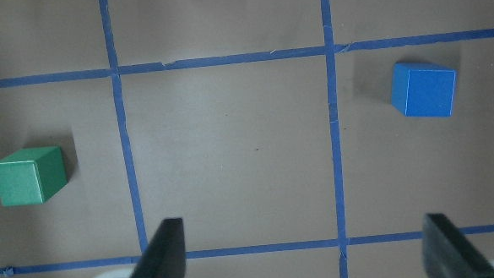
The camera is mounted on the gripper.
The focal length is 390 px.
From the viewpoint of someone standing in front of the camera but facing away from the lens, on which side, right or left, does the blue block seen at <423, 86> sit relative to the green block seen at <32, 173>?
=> right
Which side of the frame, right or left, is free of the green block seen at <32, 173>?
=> right
